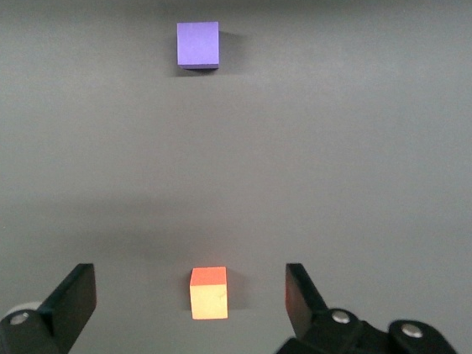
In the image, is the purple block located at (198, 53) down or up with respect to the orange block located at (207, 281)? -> up
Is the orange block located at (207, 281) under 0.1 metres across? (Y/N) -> Y
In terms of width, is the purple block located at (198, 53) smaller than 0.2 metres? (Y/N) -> Y
